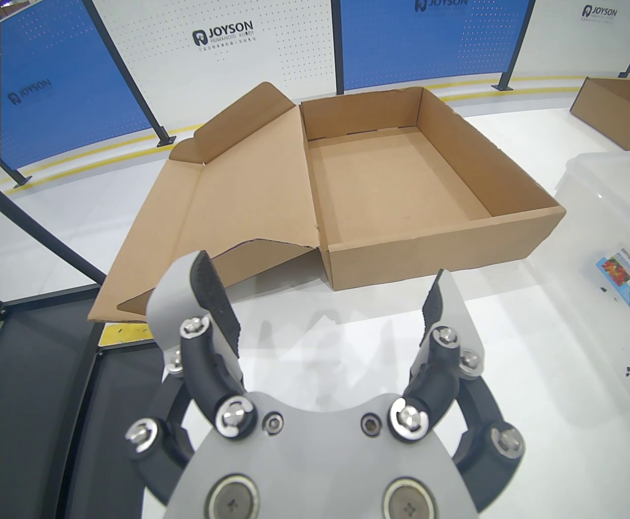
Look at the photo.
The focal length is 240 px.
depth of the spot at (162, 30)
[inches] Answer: Looks like 49.5 inches.
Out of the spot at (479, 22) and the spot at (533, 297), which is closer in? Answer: The closer one is the spot at (533, 297).
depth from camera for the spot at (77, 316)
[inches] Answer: That's 18.7 inches.
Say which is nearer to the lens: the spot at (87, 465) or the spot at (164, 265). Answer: The spot at (164, 265), I think.
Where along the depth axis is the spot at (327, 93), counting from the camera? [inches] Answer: Around 69.0 inches.
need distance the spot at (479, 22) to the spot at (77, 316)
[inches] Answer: The distance is about 103.6 inches.
